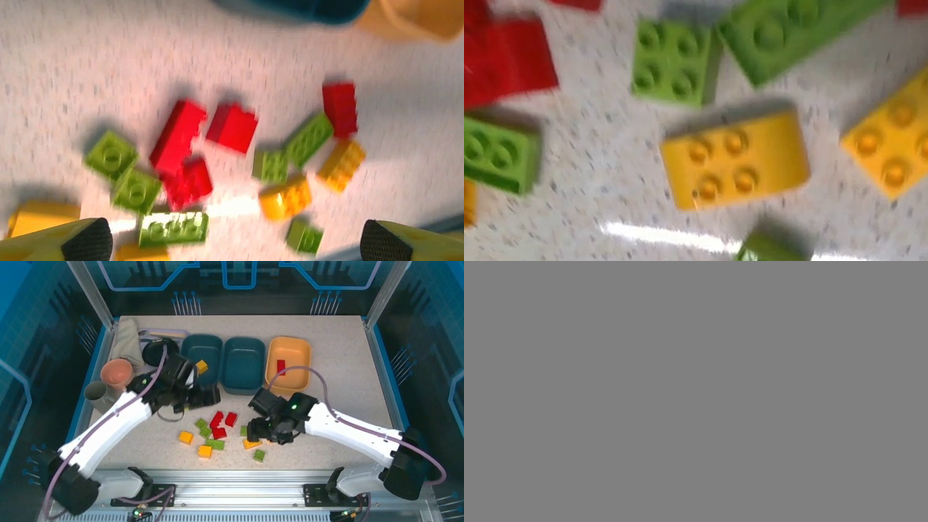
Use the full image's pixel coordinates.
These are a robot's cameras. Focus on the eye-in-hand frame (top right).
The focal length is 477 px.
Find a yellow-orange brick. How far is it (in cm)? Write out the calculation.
Pixel: (735, 158)
Edge pixels: (668, 179), (805, 146)
Size in pixels = √((805 - 668)² + (179 - 146)²) = 141 px
Actual size ≈ 6.1 cm
Depth = focal length · actual size / size in pixels = 477 · 6.1 / 141 = 20.6 cm
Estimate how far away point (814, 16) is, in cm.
18.1
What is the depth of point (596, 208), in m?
0.239
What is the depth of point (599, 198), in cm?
23.7
